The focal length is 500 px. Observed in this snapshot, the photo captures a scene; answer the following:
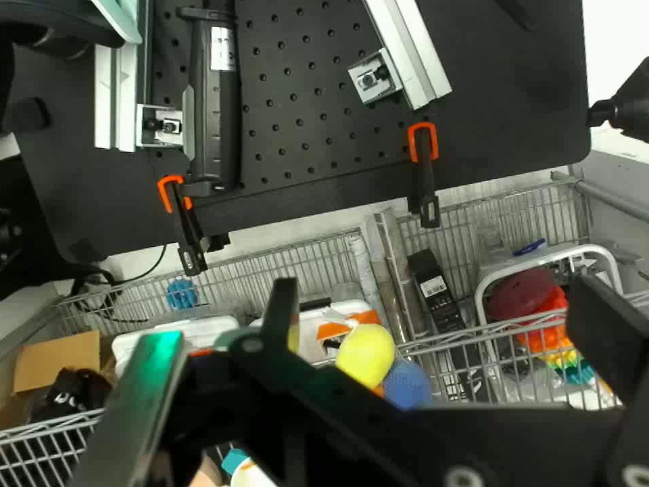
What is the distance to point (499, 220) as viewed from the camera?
3.978 ft

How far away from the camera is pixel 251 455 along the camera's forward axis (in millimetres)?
113

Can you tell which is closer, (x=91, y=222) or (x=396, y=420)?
(x=396, y=420)

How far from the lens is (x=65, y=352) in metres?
1.158

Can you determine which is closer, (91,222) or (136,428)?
(136,428)

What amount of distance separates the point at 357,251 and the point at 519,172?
66.5 centimetres

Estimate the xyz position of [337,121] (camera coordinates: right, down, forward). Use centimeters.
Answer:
(1.3, -12.7, 51.7)

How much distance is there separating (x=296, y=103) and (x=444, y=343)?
1.178 feet

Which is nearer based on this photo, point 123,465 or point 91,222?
point 123,465

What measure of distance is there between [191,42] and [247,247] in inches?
35.76

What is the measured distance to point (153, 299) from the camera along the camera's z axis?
142.5 centimetres

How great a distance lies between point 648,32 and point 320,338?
0.967m

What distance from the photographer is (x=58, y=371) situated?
44.75 inches

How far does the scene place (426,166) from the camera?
0.496 metres

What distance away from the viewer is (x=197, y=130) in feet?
1.648

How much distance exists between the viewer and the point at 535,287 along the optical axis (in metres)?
0.997

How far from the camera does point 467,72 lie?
0.492 m

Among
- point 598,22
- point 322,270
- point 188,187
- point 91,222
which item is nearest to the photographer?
point 188,187

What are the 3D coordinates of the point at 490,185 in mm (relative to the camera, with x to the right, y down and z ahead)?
(432, -151, 1271)

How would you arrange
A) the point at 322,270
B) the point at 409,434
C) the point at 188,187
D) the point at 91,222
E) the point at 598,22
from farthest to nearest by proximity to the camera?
the point at 322,270, the point at 598,22, the point at 91,222, the point at 188,187, the point at 409,434

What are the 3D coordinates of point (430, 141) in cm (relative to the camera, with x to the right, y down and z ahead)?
(10.8, -10.4, 50.0)

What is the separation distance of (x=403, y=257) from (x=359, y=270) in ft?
0.350

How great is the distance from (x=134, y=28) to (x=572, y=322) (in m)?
0.465
